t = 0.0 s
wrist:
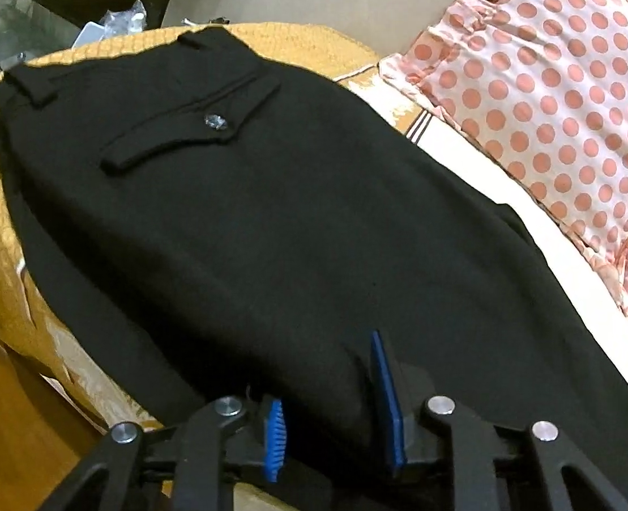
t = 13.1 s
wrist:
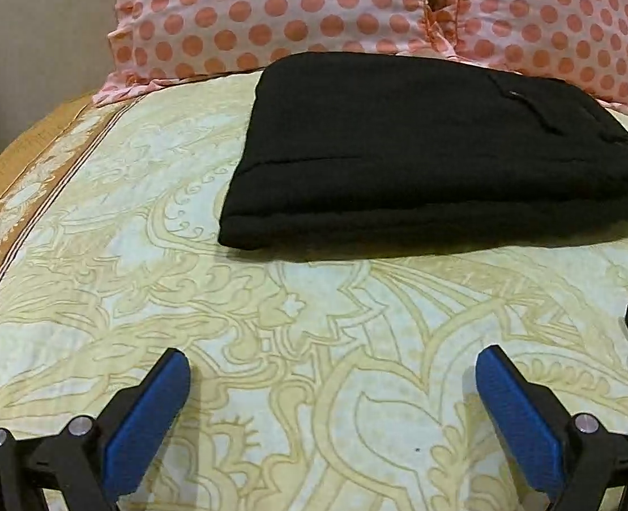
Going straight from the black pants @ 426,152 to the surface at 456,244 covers 2 inches.
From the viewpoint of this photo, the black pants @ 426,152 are 6 inches away.
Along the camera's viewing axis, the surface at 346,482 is 3 inches out.
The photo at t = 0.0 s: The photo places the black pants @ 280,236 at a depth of 5 inches.
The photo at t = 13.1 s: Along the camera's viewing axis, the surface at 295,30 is 14 inches out.
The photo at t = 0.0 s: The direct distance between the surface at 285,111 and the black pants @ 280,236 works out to 4 inches.
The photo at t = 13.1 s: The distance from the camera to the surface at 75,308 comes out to 5 inches.
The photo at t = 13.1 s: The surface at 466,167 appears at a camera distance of 6 inches.
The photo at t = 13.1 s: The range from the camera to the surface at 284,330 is 5 inches.
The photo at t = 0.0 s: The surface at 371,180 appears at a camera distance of 7 inches.
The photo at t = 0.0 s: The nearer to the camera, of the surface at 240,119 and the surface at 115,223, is the surface at 115,223.
